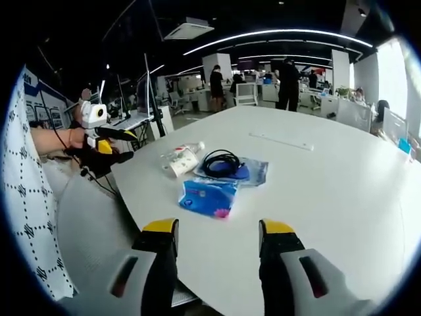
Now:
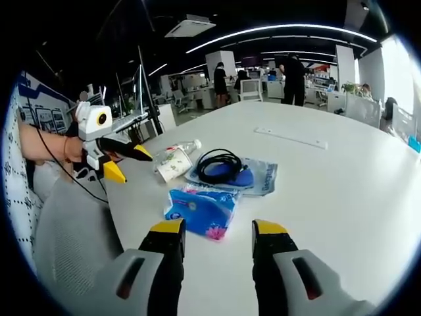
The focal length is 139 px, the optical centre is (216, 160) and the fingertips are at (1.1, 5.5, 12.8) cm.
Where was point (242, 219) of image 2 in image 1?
[242, 203]
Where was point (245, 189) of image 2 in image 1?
[243, 181]
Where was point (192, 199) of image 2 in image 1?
[202, 188]
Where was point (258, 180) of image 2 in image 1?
[253, 174]
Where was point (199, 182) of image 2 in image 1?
[205, 176]
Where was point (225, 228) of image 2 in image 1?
[229, 208]
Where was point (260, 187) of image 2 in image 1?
[254, 179]
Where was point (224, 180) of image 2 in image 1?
[226, 175]
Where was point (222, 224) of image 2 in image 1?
[226, 206]
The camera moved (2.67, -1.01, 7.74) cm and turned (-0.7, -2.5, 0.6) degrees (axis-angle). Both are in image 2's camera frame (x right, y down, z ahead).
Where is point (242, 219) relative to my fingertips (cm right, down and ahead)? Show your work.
Same point in image 1: (242, 203)
Lens distortion: too large to triangulate
Depth by eye: about 23.2 cm
Right of the camera: about 4.5 cm
Down from the camera: about 10.7 cm
From the fingertips = (right, down, depth) - fingertips = (4.5, 10.7, 23.2) - (1.1, 5.5, 12.8) = (3.4, 5.2, 10.4) cm
Between the fingers? no
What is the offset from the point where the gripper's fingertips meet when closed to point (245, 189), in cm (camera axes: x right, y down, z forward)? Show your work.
Same point in image 1: (243, 181)
Lens distortion: small
Corrected for the turn = (243, 181) rotated by (0.7, 2.5, -0.6) degrees = (250, 179)
Parallax in y = 179 - 189 = -10 px
Pixels from centre = 179 - 160 = 19 px
Depth = (focal length * move down - pixels from centre * move ahead) / parallax = (139 * (-1.01) - 19 * 7.74) / (-10) = (-140.39 - 147.06) / (-10) = -287.45 / (-10) = 28.7 cm
Right of the camera: about 6.1 cm
Down from the camera: about 6.2 cm
From the fingertips = (right, down, depth) - fingertips = (6.1, 6.2, 28.7) - (1.1, 5.5, 12.8) = (5.0, 0.7, 15.9) cm
Between the fingers? no
